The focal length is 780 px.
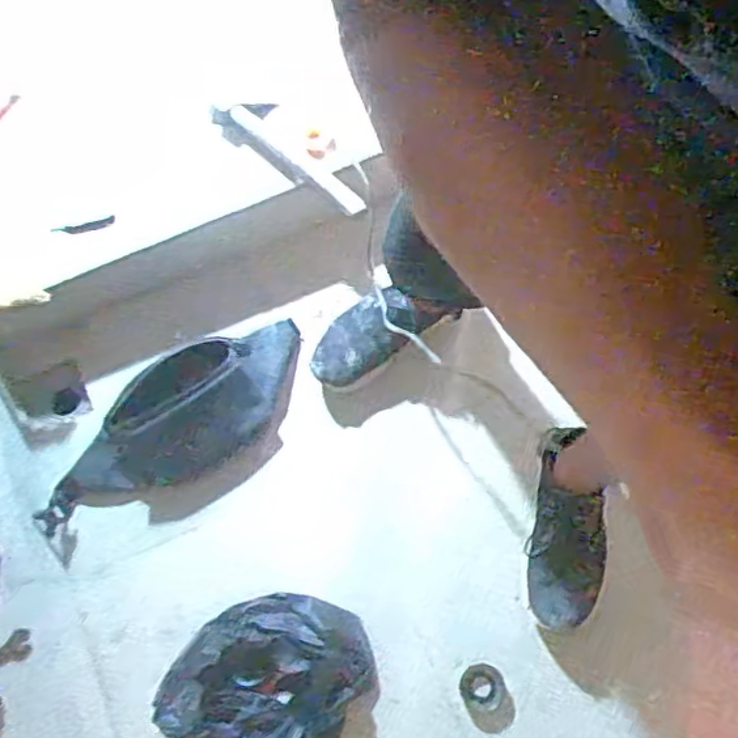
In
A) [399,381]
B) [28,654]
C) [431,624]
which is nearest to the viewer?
[28,654]

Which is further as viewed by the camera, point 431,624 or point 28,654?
point 431,624

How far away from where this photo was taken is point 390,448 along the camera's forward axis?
1176 mm

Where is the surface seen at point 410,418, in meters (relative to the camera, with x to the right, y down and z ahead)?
(0.063, 0.075, 1.191)

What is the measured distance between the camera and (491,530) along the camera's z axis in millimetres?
1140

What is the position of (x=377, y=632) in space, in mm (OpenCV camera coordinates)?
(12, 363, 1073)

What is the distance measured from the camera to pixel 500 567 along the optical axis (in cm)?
111.9

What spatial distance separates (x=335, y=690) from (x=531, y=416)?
0.482 metres

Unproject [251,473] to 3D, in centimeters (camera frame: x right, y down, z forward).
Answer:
(-17.7, 15.7, 117.6)

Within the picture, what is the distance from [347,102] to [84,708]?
98.4 cm

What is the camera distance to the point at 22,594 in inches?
39.43

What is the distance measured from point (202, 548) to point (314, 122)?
69.4cm

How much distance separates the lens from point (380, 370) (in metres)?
1.198

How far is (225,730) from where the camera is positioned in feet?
3.264

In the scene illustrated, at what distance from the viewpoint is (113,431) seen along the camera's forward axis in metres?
1.137

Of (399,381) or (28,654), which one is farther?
(399,381)

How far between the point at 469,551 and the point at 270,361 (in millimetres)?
421

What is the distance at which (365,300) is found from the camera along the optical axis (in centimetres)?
121.9

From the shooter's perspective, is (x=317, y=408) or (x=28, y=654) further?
(x=317, y=408)

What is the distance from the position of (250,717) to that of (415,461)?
0.417 metres

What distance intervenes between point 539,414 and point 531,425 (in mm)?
22

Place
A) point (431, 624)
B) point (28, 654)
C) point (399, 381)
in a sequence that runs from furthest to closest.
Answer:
point (399, 381) > point (431, 624) > point (28, 654)

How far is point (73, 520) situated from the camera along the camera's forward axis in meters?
1.117
